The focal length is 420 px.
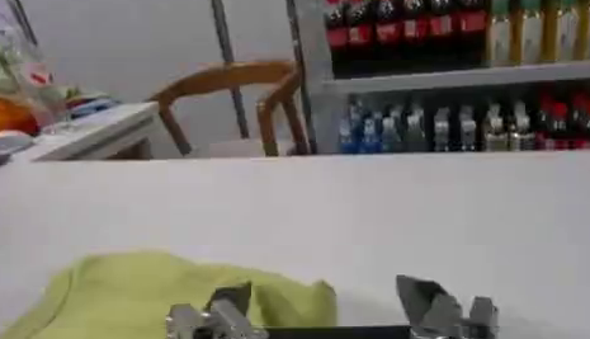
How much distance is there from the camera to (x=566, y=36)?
1.004 metres

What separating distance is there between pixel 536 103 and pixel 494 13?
316 mm

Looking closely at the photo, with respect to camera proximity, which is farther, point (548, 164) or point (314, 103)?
point (314, 103)

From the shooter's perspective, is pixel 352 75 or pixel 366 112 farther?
pixel 366 112

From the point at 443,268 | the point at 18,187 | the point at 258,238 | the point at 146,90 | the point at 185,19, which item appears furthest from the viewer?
the point at 146,90

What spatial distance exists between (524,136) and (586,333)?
1.004 meters

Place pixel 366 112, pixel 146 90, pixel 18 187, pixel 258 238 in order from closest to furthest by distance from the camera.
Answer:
pixel 258 238 < pixel 18 187 < pixel 366 112 < pixel 146 90

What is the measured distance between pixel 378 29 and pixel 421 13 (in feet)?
0.392

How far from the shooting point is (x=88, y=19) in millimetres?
2271

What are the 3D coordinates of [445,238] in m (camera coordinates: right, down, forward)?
(0.124, 0.056, 0.335)

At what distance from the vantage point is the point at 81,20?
2.290 meters

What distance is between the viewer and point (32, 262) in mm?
433

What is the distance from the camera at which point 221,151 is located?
5.617 feet

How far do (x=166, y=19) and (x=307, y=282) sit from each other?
2.030 metres

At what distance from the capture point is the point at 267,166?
55.1 cm

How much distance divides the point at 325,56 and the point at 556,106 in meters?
0.658

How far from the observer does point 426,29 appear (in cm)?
112.6

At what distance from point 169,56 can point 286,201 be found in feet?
6.264

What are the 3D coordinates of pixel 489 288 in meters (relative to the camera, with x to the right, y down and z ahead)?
(0.132, 0.080, 0.272)

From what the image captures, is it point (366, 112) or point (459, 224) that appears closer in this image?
point (459, 224)

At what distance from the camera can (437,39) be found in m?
1.132

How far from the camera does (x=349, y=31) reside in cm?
120.2

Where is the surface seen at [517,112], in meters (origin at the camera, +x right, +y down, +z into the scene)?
(0.637, -0.163, 1.182)
